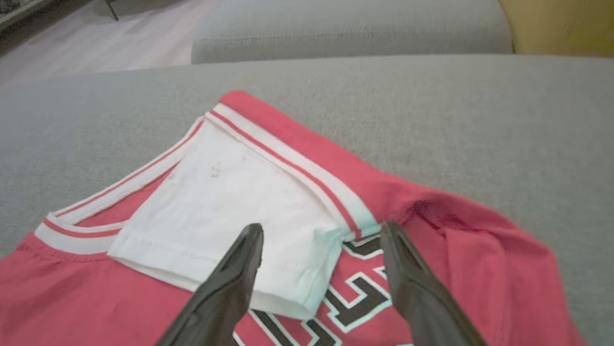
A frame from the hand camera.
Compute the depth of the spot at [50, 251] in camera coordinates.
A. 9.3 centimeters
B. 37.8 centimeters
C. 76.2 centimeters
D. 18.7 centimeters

D

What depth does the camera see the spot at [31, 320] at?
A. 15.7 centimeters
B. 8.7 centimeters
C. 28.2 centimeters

A

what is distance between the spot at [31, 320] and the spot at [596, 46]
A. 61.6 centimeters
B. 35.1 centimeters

A

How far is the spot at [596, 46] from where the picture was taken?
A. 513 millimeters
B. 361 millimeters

B

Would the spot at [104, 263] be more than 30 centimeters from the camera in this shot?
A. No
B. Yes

A

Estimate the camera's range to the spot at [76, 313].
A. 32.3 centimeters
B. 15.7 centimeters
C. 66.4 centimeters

B

